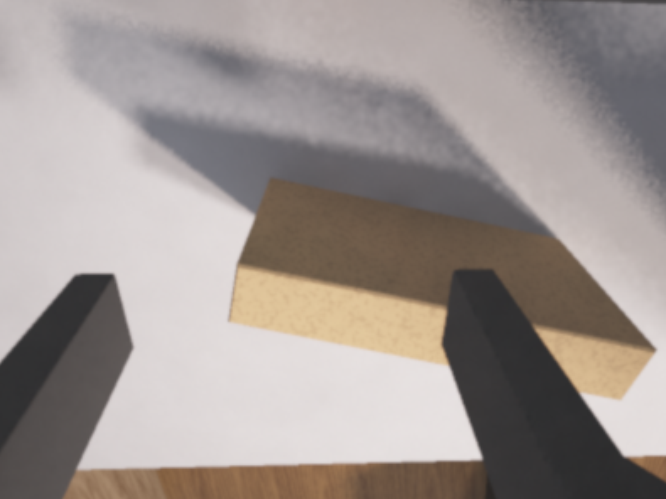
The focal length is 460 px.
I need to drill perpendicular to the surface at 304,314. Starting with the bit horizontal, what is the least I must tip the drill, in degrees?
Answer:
about 90 deg
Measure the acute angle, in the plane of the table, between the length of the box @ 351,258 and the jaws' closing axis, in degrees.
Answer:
about 12 deg
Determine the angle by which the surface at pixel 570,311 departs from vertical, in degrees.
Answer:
about 0 deg
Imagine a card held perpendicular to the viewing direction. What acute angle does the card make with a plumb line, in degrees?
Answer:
about 60 deg
